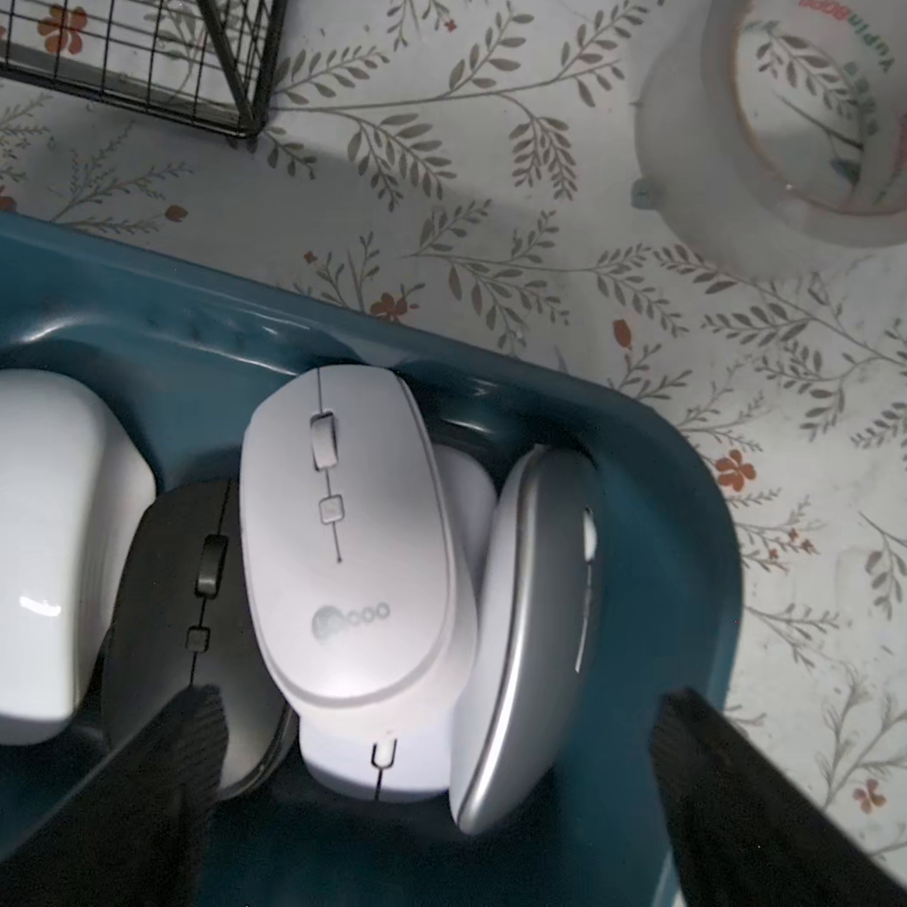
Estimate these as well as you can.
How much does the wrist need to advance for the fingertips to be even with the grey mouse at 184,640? Approximately 5.4 cm.
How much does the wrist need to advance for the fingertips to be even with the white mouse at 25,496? Approximately 6.7 cm.
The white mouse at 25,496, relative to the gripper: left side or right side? Left, as far as I can tell.
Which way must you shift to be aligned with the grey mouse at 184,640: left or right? Should be left.
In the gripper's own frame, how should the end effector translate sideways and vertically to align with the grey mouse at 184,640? Move 7.8 cm left and 4.4 cm down.
